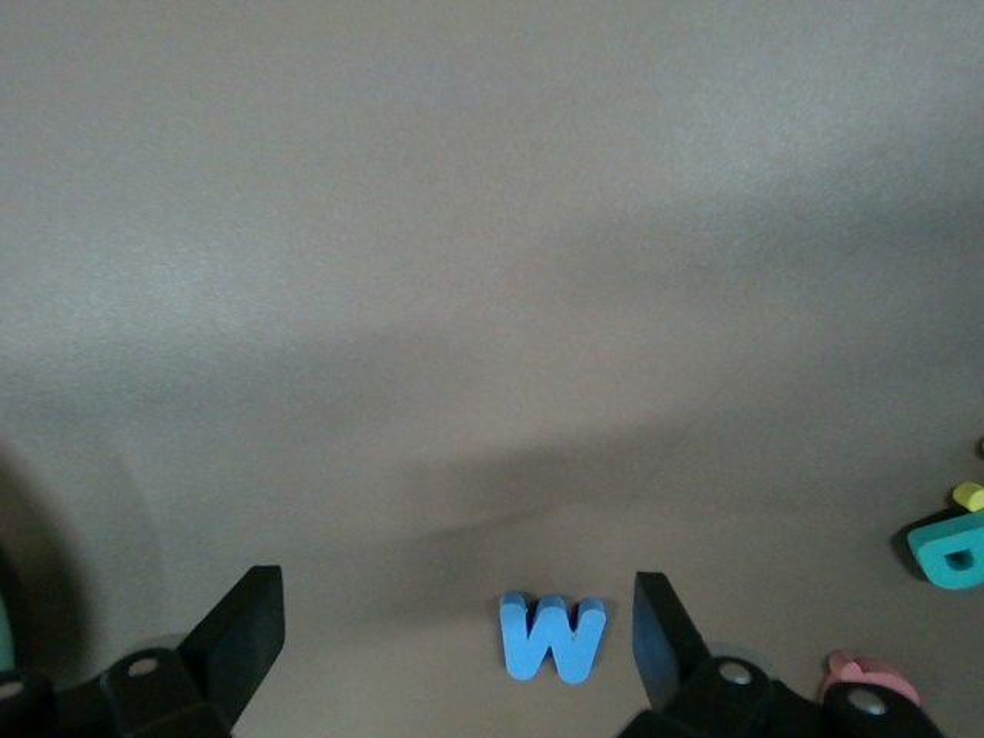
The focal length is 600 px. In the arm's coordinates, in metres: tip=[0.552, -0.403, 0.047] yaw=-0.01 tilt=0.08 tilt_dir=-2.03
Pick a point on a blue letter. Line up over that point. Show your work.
Blue letter: pixel (572, 649)
Spot straight below the gripper: (473, 522)
Offset right in the image ≈ 0.035 m
Offset up in the image ≈ -0.047 m
Image right, in the arm's axes = (cos(yaw), sin(yaw)) = (cos(-0.01), sin(-0.01)) = (1.000, -0.010)
Image up, in the arm's axes = (-sin(yaw), cos(yaw)) = (0.010, 1.000)
Move = offset right × image right + offset up × image up = 0.035 × (1.000, -0.010) + (-0.047) × (0.010, 1.000) = (0.035, -0.047) m
New position = tip + move = (0.552, -0.403) + (0.035, -0.047) = (0.587, -0.450) m
Length of the move = √(0.035² + (-0.047)²) = 0.059 m
Lined up before moving (within 0.02 m)? 0.059 ≥ 0.02, so no
